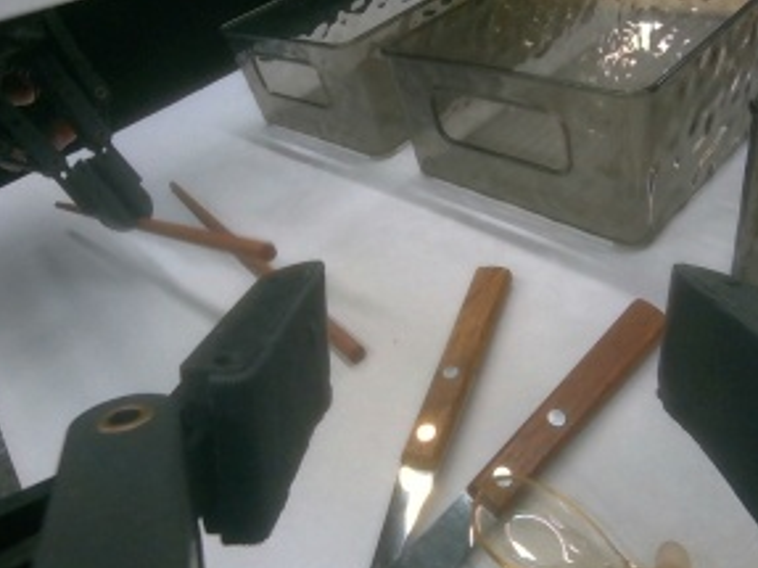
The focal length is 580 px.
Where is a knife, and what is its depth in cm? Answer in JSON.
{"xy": [574, 410], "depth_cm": 19.1}
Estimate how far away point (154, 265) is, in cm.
33.7
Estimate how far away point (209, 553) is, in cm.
19.2
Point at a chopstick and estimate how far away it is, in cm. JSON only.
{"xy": [352, 350], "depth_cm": 24.2}
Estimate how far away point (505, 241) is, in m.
0.281
